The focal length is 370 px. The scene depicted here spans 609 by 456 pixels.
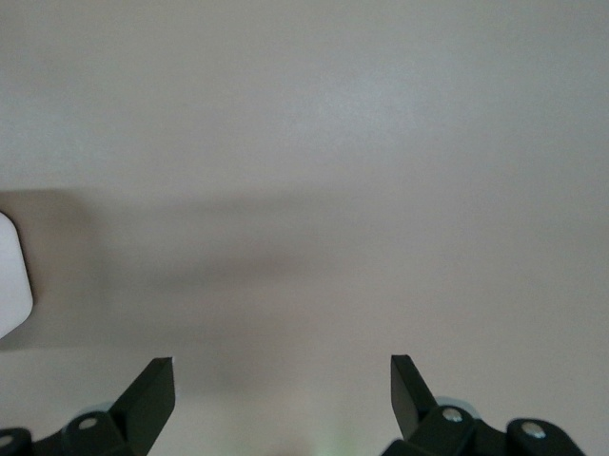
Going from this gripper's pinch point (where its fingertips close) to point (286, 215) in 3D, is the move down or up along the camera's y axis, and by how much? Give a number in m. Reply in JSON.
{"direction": "up", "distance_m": 0.082}

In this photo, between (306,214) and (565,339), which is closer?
(306,214)

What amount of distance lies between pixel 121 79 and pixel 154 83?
4.8cm

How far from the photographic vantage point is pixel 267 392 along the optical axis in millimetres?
632

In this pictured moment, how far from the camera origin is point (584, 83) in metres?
0.514

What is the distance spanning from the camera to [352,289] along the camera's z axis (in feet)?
1.928

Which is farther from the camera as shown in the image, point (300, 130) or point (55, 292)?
point (55, 292)

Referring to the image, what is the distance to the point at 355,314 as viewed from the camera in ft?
1.960

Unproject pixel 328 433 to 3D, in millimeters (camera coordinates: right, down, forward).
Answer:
(39, 363, 649)

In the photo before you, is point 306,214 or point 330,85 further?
point 306,214

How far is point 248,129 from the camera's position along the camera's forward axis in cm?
53.4

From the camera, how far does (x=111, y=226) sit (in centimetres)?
56.9

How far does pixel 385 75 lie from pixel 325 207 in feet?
0.675

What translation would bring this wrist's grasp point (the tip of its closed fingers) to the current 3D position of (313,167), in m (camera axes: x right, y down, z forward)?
(0.021, -0.151, 0.382)

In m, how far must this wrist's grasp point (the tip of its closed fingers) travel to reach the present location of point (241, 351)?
0.484

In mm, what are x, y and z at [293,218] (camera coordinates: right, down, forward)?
(-20, -17, 563)

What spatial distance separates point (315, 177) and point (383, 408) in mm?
416

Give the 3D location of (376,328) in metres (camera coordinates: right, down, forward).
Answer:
(0.114, 0.162, 0.602)

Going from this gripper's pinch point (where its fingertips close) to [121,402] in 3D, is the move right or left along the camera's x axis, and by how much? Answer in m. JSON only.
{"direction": "left", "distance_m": 0.048}

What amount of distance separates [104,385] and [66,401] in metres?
0.079

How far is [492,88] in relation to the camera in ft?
1.697

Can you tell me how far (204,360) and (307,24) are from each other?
0.546 m

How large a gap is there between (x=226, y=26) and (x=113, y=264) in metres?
0.398

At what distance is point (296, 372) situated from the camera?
623 mm

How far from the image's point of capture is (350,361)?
61.6cm
